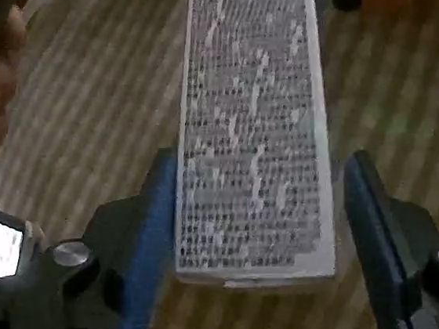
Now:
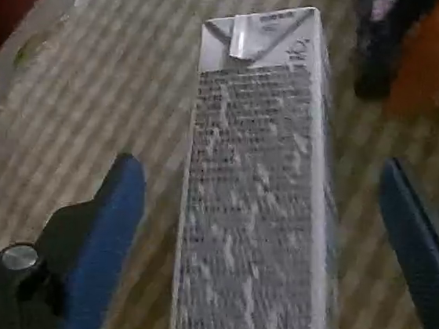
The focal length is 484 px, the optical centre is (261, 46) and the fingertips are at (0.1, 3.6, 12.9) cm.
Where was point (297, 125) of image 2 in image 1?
[292, 14]
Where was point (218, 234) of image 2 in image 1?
[220, 117]
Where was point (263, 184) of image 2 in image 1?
[262, 67]
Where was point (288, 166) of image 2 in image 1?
[286, 49]
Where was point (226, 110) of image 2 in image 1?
[222, 4]
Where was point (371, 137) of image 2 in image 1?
[352, 43]
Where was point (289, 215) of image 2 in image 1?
[289, 93]
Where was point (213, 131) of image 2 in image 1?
[211, 23]
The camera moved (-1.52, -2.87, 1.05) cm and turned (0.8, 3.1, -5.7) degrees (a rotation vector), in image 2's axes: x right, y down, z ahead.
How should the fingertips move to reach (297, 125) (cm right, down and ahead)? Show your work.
In image 1: (292, 14)
Lens distortion: small
With the camera's turn undone = (292, 14) rotated by (-0.8, -3.1, 5.7) degrees = (268, 23)
Parallax in y = 23 - 125 = -102 px
Pixels from centre = 23 - 46 = -23 px
Depth = (focal length * move down - pixels from centre * move ahead) / parallax = (484 * (-2.87) - (-23) * 1.05) / (-102) = (-1389.08 - (-24.15)) / (-102) = -1364.93 / (-102) = 13.4 cm
Right of the camera = (x - centre x) * depth / focal length = (297 - 261) * 13.4 / 484 = 1.0 cm
Down from the camera = (y - centre y) * depth / focal length = (125 - 46) * 13.4 / 484 = 2.2 cm
Offset = (right, down, depth) - fingertips = (1.0, 2.2, 13.4) - (0.1, 3.6, 12.9) = (0.9, -1.4, 0.5) cm
If I closed now, would that point be between the fingertips? maybe
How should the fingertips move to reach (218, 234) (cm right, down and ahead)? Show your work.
In image 1: (220, 117)
Lens distortion: too large to triangulate
Depth ≈ 11.6 cm
Right of the camera ≈ -1.1 cm
Down from the camera ≈ 4.8 cm
Offset = (right, down, depth) - fingertips = (-1.1, 4.8, 11.6) - (0.1, 3.6, 12.9) = (-1.2, 1.2, -1.3) cm
If I closed now, would that point be between the fingertips? yes
